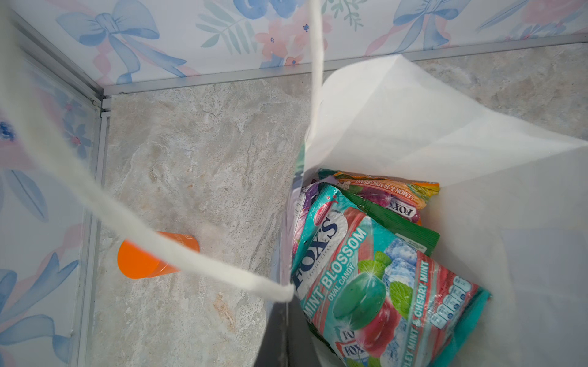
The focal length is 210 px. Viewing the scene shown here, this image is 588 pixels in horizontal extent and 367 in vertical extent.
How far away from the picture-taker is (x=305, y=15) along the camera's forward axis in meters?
0.364

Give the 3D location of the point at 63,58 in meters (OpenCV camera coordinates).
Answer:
(-0.399, -0.215, 0.364)

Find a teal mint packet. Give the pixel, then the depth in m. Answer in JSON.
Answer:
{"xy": [366, 274], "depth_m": 0.180}

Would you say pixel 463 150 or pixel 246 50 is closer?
pixel 463 150

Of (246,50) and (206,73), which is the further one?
(206,73)

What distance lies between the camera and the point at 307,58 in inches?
17.48

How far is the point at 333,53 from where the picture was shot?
441mm

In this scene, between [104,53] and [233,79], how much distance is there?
0.226 meters

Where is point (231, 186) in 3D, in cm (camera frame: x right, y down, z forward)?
(-10.4, -0.2, 36.8)

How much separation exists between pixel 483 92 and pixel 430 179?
0.377 meters

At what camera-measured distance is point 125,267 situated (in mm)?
234

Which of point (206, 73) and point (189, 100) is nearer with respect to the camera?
point (189, 100)

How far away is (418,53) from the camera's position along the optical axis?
45.8cm

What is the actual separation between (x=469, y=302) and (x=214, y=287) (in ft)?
1.036

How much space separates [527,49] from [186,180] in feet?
2.502

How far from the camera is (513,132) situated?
0.128 m

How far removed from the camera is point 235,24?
1.187ft

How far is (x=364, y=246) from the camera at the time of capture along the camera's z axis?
186mm
